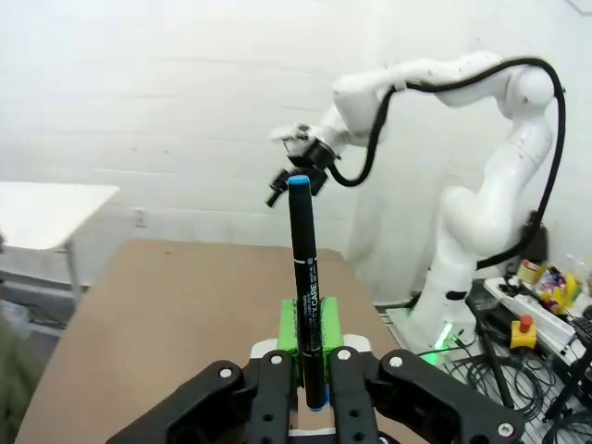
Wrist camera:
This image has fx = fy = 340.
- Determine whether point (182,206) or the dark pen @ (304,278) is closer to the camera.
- The dark pen @ (304,278).
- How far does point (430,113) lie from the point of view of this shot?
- Approximately 1.71 meters.
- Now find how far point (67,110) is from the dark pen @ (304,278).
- Approximately 1.86 meters.
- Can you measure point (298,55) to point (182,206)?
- Approximately 0.98 meters.
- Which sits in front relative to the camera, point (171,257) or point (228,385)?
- Point (228,385).
